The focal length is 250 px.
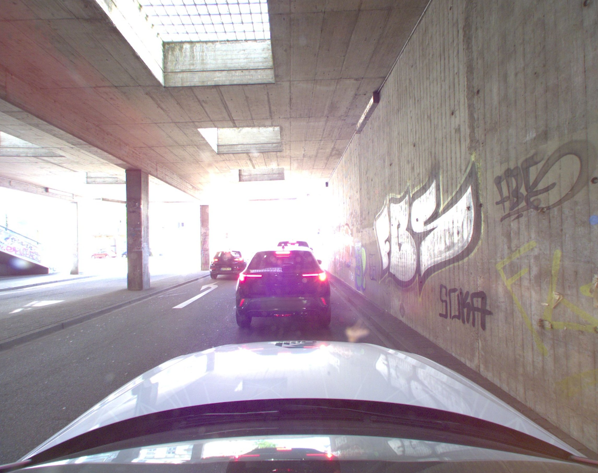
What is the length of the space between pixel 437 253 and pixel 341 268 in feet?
22.7

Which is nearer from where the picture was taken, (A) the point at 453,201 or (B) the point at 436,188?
(A) the point at 453,201

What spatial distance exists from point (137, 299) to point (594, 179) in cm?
871

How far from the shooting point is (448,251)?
11.0 ft

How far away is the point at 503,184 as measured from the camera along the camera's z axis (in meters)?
2.51

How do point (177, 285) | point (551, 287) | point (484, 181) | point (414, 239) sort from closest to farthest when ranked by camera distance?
point (551, 287) → point (484, 181) → point (414, 239) → point (177, 285)

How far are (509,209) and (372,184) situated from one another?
4032 mm

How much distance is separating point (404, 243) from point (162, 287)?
27.2 ft

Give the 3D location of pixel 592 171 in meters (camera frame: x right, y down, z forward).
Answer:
(2.01, -0.44, 1.80)

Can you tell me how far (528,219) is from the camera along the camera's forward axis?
225 centimetres

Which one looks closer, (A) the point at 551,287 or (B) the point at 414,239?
(A) the point at 551,287

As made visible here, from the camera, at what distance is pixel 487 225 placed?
269 cm

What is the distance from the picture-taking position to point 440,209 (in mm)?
3487

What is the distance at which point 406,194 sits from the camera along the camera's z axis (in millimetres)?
4559

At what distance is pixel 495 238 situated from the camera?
2.60 meters

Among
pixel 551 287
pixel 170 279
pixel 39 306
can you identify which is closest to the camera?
pixel 551 287

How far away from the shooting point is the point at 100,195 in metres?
15.4

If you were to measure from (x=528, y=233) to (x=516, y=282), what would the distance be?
45cm

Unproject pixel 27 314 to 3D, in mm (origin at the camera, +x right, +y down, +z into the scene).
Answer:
(-5877, 1668, 5257)

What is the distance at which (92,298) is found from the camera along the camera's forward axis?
7062 mm

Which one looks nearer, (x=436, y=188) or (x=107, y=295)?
(x=436, y=188)

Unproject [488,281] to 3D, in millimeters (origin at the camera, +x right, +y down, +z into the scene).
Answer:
(1972, 468, 2668)

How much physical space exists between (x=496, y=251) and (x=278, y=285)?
3.00 metres
